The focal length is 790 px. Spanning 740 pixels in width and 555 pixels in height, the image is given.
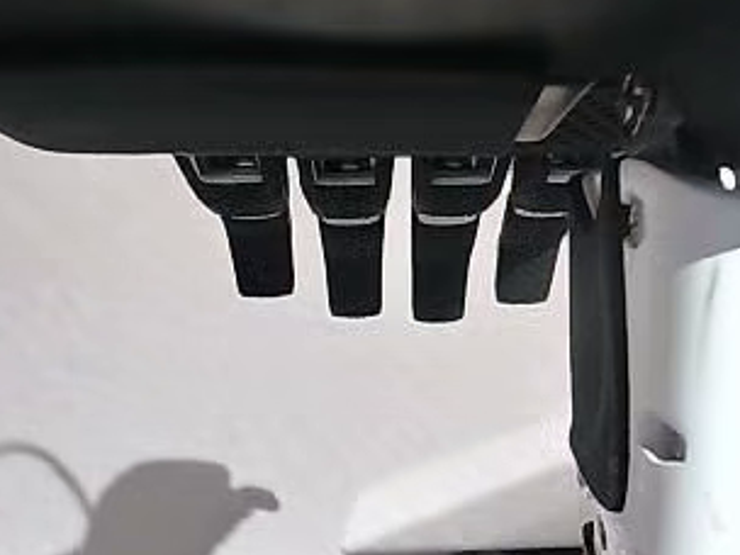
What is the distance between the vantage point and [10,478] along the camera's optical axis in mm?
566

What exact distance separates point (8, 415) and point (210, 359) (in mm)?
154

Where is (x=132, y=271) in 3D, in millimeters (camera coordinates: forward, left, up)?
(675, 198, 3)

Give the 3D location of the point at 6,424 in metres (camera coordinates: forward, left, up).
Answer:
(0.583, 0.266, -0.109)

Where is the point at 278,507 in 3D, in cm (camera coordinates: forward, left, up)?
(60.9, 7.2, -18.2)

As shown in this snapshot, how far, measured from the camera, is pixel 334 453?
0.65 metres

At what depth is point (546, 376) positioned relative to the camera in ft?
2.48

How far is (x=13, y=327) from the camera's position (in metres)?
0.62

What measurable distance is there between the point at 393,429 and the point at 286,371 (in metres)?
0.10

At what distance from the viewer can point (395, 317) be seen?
2.409 ft

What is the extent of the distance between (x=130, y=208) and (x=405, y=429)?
1.006 feet

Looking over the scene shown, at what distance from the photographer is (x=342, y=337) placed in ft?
2.32

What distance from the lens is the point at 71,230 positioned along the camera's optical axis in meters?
0.68

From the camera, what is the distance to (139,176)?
2.376ft

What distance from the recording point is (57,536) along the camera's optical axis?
553 mm
